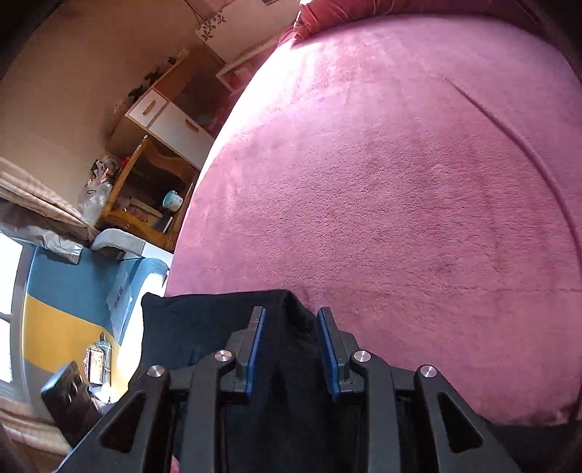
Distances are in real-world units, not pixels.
Straight-line distance, the spot at (187, 372) to the spot at (164, 179)? 58.8 inches.
Give me the depth of the spot at (187, 372). 3.0 inches.
For this photo, is the spot at (270, 200) or the spot at (164, 179) closer to the camera? The spot at (270, 200).
